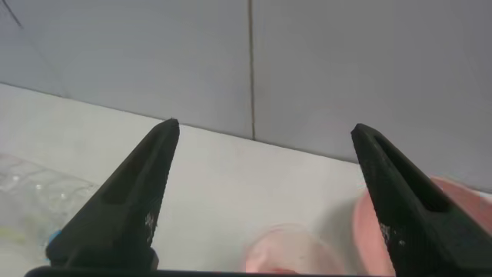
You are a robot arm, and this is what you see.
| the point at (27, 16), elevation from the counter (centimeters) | 16.4 |
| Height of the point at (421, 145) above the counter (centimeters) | 5.5 |
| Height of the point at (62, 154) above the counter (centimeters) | 0.0 |
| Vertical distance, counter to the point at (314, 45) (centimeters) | 16.6 |
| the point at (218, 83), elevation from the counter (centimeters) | 9.5 |
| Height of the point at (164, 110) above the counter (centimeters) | 2.0 |
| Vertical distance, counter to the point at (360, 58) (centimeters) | 15.8 |
